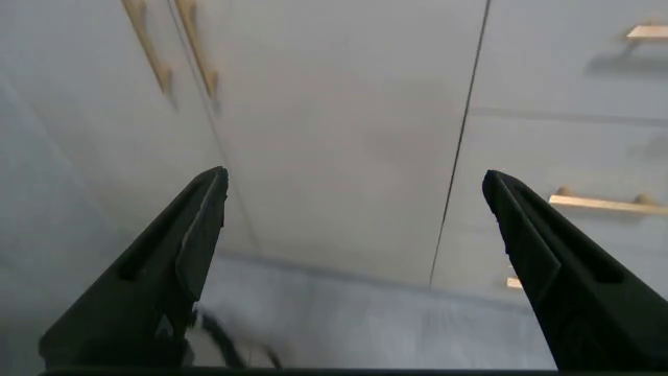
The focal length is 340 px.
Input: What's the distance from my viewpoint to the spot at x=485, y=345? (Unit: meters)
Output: 0.634
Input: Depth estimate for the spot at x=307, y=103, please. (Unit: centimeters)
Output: 43.4
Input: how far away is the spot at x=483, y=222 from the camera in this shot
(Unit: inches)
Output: 19.2
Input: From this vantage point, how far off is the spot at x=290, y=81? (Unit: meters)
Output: 0.419
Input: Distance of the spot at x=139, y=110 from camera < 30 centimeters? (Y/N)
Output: N
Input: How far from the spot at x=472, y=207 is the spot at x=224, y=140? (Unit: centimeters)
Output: 37.2
